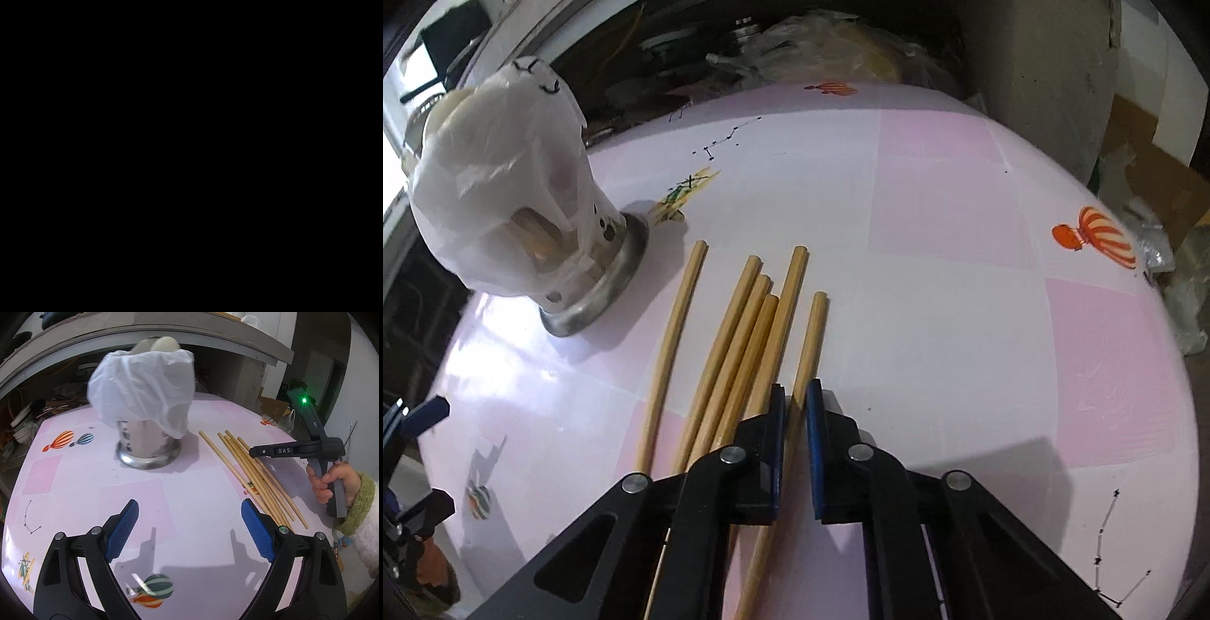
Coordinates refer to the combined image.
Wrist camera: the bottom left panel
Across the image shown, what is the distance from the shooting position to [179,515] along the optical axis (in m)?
0.173

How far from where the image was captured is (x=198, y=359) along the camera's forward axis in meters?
0.688

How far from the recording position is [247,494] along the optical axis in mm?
209

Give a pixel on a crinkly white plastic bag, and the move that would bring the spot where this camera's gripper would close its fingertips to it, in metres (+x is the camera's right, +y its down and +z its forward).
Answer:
(141, 385), offset (-0.049, -0.113, -0.004)

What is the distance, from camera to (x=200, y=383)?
0.614m

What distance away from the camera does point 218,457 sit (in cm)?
25.9

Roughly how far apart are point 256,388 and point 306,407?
45.1 cm

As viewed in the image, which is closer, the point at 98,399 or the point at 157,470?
the point at 98,399

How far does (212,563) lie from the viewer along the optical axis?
0.133m

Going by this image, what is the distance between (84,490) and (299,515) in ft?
1.123

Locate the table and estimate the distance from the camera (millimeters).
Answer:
(194,492), 201 millimeters

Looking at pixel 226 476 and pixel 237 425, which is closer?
pixel 226 476

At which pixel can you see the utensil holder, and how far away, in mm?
(146, 444), 203 mm

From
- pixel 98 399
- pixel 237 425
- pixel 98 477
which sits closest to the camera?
pixel 98 399

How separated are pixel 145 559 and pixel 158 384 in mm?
185

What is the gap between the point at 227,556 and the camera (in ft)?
0.458

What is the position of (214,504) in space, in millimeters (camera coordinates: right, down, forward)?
(32, 57, 190)

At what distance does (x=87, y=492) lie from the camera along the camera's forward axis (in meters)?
0.171

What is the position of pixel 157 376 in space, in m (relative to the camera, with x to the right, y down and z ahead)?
(-0.033, -0.086, 0.125)

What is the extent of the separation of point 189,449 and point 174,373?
151 mm
